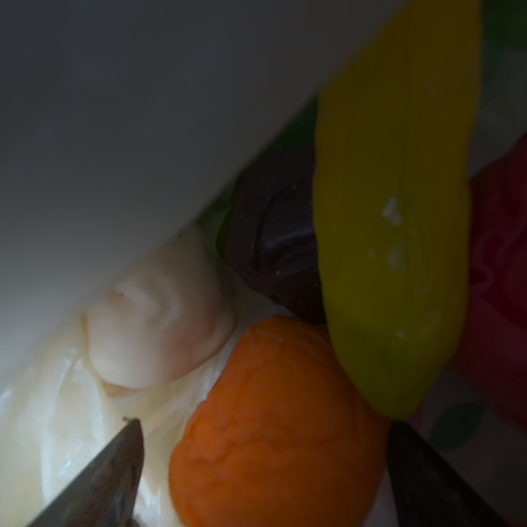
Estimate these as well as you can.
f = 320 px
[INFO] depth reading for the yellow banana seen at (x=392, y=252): 2.3 inches
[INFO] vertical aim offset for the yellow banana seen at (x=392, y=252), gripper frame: up 2.4 inches
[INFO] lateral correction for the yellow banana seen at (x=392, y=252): right
